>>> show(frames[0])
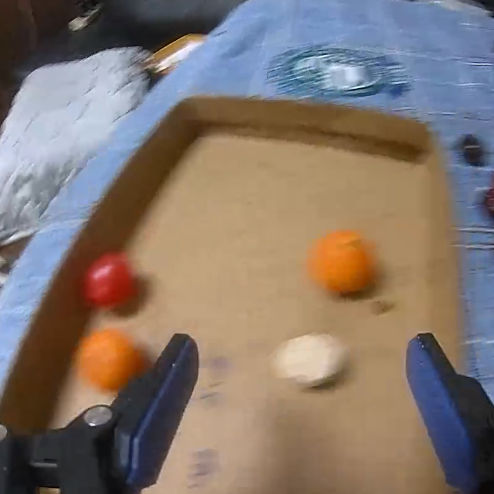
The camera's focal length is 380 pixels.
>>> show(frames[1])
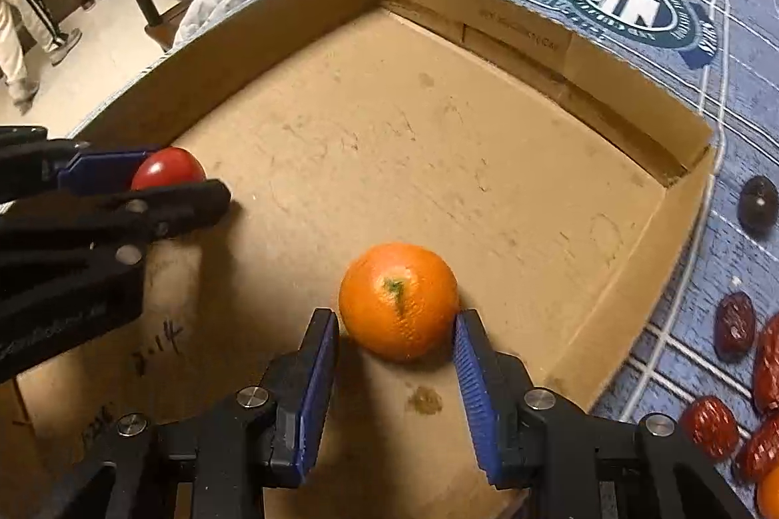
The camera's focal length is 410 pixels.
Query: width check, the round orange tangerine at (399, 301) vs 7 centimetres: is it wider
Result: Nope
